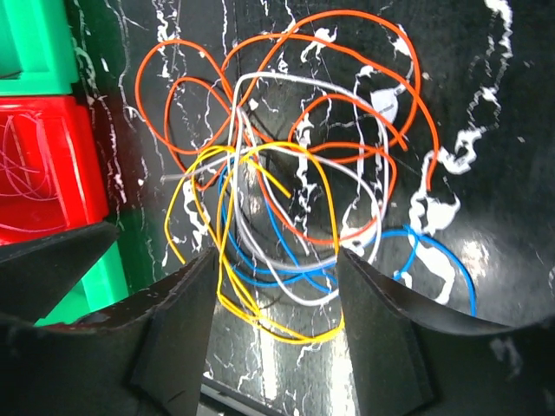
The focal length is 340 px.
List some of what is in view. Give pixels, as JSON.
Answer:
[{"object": "white wire", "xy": [303, 80]}]

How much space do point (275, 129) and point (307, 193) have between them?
4.4 centimetres

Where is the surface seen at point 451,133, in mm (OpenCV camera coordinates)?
(81, -37, 159)

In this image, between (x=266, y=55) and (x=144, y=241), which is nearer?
(x=266, y=55)

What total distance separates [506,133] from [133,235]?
301 millimetres

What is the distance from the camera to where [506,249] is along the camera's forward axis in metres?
0.163

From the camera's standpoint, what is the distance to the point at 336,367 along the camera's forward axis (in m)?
0.244

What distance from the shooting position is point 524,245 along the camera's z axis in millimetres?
159

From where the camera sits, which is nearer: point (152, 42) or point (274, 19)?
point (274, 19)

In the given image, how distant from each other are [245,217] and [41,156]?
264 mm

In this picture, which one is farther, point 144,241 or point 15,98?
point 144,241

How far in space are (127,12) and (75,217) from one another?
0.165m

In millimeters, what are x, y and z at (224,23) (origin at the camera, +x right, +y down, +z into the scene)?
(-34, -112, 201)

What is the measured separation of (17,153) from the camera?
0.369 metres

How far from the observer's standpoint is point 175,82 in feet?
0.759

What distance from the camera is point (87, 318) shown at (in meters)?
0.074

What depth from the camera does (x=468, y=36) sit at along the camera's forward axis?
0.473ft

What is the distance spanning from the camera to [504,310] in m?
0.173
